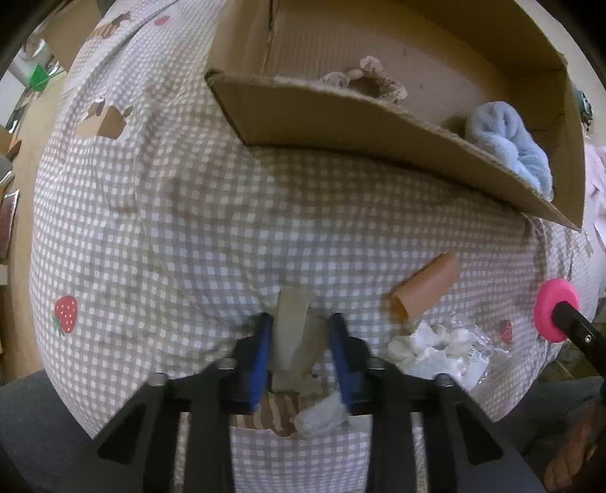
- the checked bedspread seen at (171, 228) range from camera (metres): 0.100
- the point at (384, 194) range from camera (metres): 0.120
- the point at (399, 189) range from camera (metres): 0.121
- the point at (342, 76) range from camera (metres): 0.116
